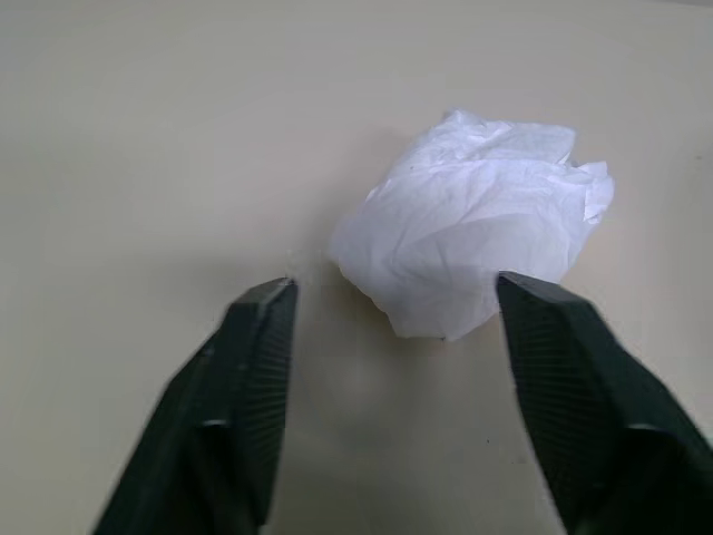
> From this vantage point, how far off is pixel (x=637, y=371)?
6.4cm.
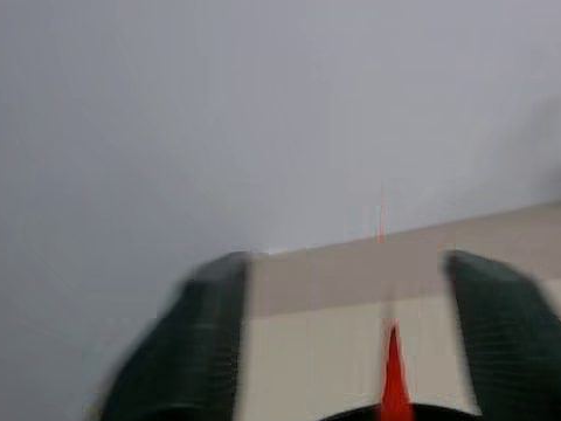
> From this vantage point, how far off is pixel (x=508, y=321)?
6.9cm.
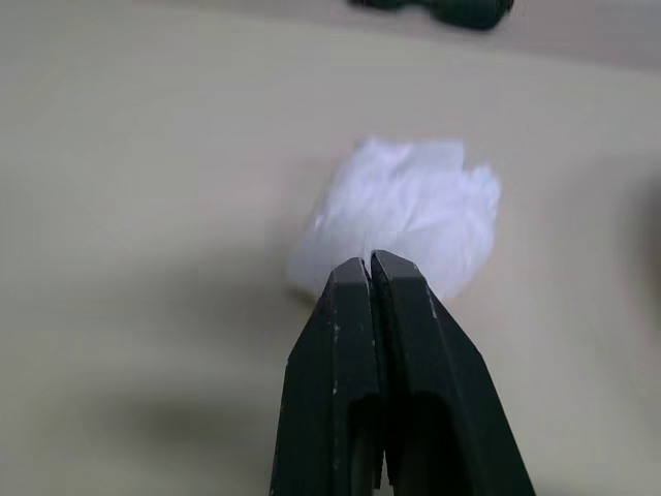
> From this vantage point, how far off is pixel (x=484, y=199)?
12.4cm.
